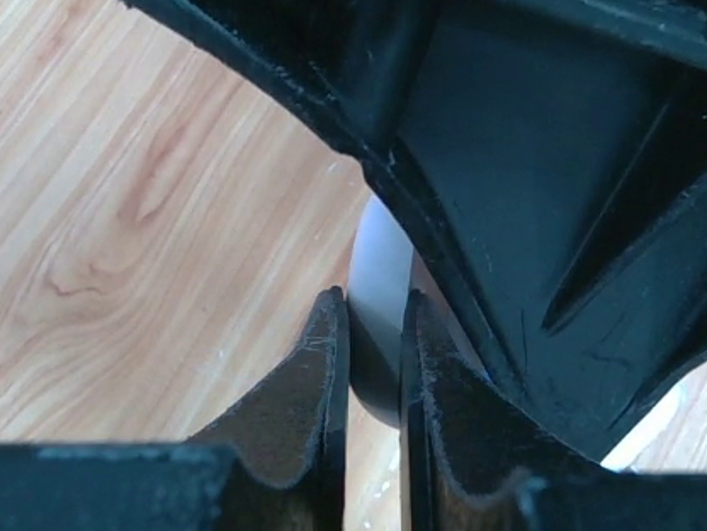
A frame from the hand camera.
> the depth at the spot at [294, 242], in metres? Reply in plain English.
The range from the camera to the spot at [294, 242] is 0.322 metres.
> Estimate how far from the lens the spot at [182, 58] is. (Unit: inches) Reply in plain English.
The z-distance from the camera to the spot at [182, 58] is 13.4 inches.
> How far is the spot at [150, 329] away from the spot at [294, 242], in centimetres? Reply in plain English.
A string stretched from the spot at [150, 329] to the spot at [294, 242] would measure 7.0 centimetres.
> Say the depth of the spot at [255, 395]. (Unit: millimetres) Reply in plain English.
Measured from the camera, the spot at [255, 395] is 94 millimetres away.
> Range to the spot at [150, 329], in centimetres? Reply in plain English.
The estimated depth of the spot at [150, 329] from the camera is 31.2 centimetres.
